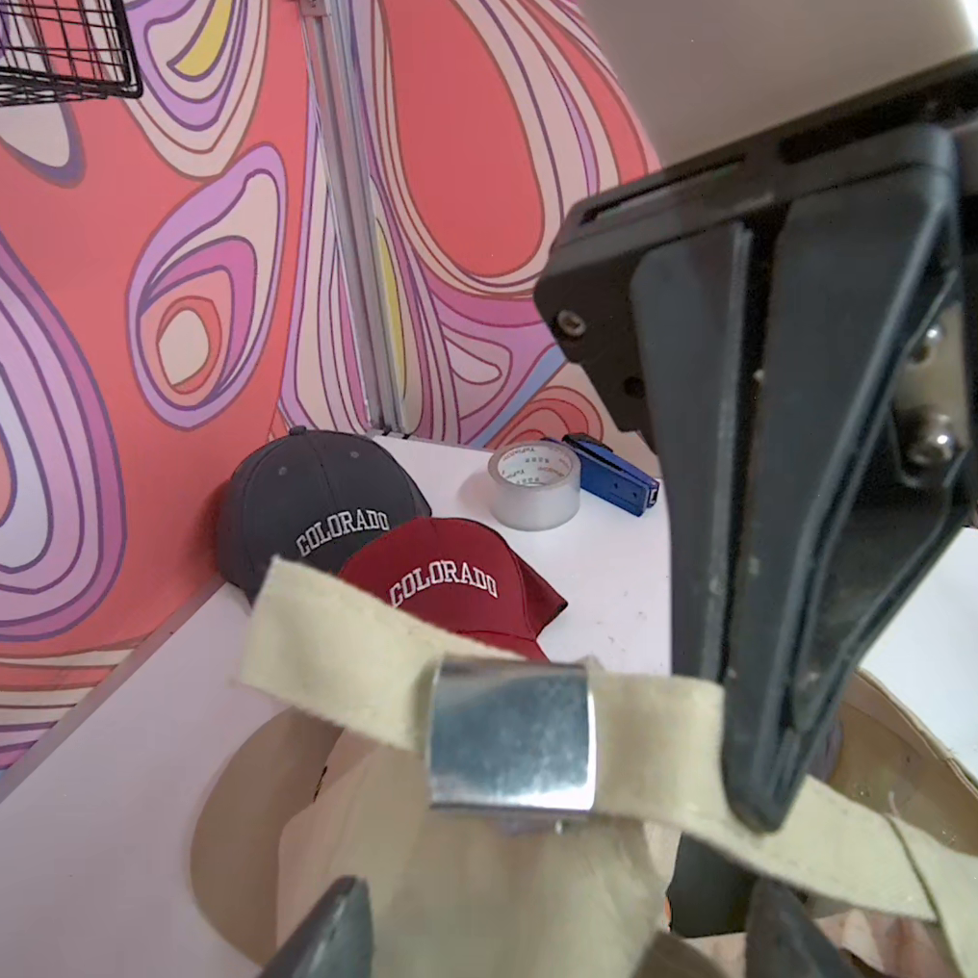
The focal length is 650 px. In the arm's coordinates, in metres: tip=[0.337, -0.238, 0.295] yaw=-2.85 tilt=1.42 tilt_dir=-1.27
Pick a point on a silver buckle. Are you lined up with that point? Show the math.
Silver buckle: at (512, 736)
Spot straight below the gripper: (552, 914)
Offset right in the picture: about -0.004 m
Offset up in the picture: about 0.007 m
Picture right, in the arm's axes = (cos(yaw), sin(yaw)) = (cos(-2.85), sin(-2.85)) = (-0.958, -0.287)
Picture up, in the arm's axes = (-sin(yaw), cos(yaw)) = (0.287, -0.958)
Move = offset right * picture right + offset up * picture up = -0.004 * (-0.958, -0.287) + 0.007 * (0.287, -0.958) = (0.006, -0.006) m
Target = tip + move = (0.337, -0.238) + (0.006, -0.006) = (0.343, -0.244) m
Length of the move = sqrt(0.006^2 + (-0.006)^2) = 0.008 m
Lined up (within 0.02 m)? 0.008 < 0.02, so yes
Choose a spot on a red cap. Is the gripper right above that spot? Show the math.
Red cap: at (442, 568)
Spot straight below the gripper: (552, 914)
Offset right in the picture: about -0.080 m
Offset up in the picture: about 0.324 m
Picture right, in the arm's axes = (cos(yaw), sin(yaw)) = (cos(-2.85), sin(-2.85)) = (-0.958, -0.287)
Picture up, in the arm's axes = (-sin(yaw), cos(yaw)) = (0.287, -0.958)
Move = offset right * picture right + offset up * picture up = -0.080 * (-0.958, -0.287) + 0.324 * (0.287, -0.958) = (0.170, -0.287) m
Target = tip + move = (0.337, -0.238) + (0.170, -0.287) = (0.507, -0.525) m
Length of the move = sqrt(0.170^2 + (-0.287)^2) = 0.334 m
Lined up (within 0.02 m)? 0.334 >= 0.02, so no
